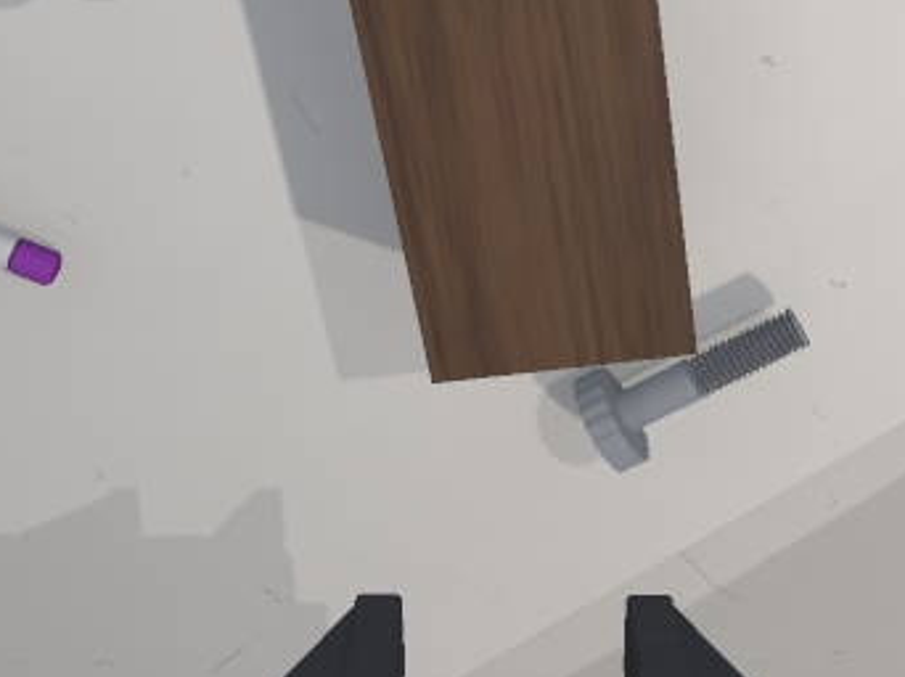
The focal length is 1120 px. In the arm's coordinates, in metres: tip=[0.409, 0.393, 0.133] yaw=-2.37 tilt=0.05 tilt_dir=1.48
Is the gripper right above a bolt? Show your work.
Bolt: at (676, 387)
Where the gripper would land: (529, 285)
Error right in the image ~ 0.033 m
Error up in the image ~ -0.043 m
Image right, in the arm's axes = (cos(yaw), sin(yaw)) = (cos(-2.37), sin(-2.37)) = (-0.717, -0.697)
Image up, in the arm's axes = (-sin(yaw), cos(yaw)) = (0.697, -0.717)
Move = error right * image right + error up * image up = 0.033 * (-0.717, -0.697) + (-0.043) * (0.697, -0.717) = (-0.054, 0.008) m
Target = tip + move = (0.409, 0.393) + (-0.054, 0.008) = (0.355, 0.401) m
Length of the move = sqrt((-0.054)**2 + 0.008**2) = 0.055 m
Lined up (within 0.02 m)? 0.055 >= 0.02, so no
